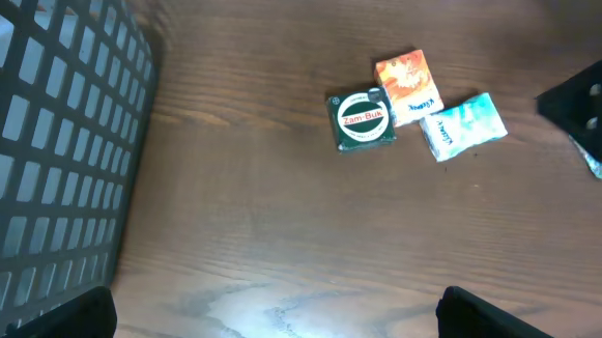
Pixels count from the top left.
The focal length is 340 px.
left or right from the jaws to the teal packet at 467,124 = right
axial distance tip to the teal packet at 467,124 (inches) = 10.9
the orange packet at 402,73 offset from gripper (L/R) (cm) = 14.3 to the right
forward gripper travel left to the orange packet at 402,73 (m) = 0.319
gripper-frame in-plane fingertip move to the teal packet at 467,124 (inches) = 8.1 to the right, 1.0 down
